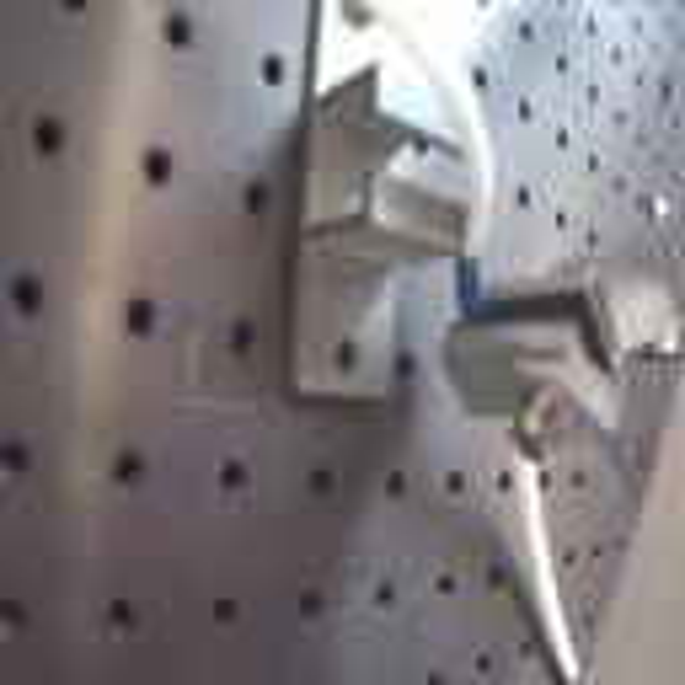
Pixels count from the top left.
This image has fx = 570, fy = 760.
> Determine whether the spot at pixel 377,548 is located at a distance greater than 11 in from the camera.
Nope.
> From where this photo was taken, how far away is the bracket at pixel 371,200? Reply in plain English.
The bracket at pixel 371,200 is at a depth of 11.1 cm.
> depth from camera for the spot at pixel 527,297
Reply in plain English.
From where the picture was taken, the spot at pixel 527,297 is about 12.6 cm away.
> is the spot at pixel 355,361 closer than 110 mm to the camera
Nope.
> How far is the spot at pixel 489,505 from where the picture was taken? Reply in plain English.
Seen from the camera, the spot at pixel 489,505 lies at a depth of 17.7 cm.
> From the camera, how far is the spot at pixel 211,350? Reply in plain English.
Looking through the camera, the spot at pixel 211,350 is about 12.1 cm away.
